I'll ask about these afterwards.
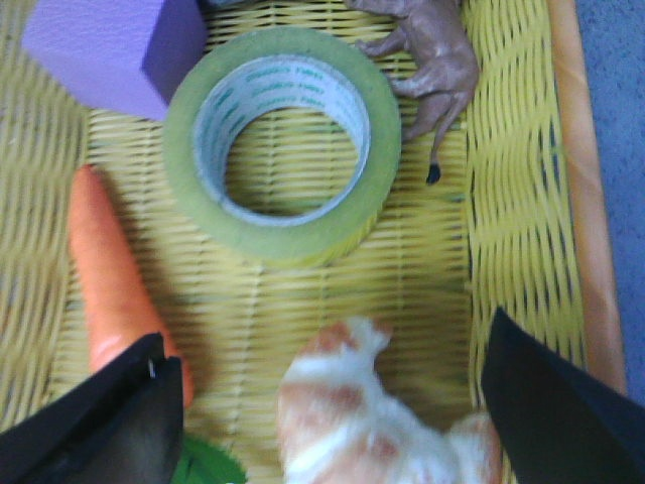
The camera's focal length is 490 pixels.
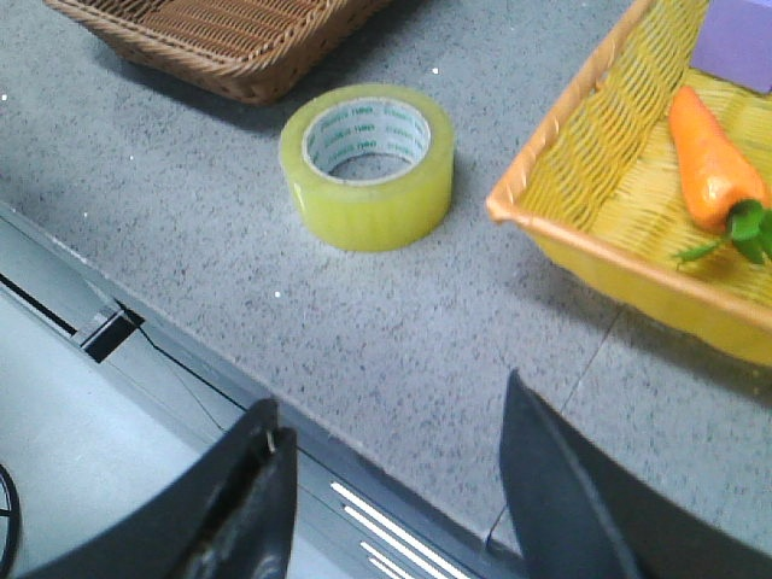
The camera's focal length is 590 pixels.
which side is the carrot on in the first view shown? left
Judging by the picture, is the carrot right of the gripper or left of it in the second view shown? right
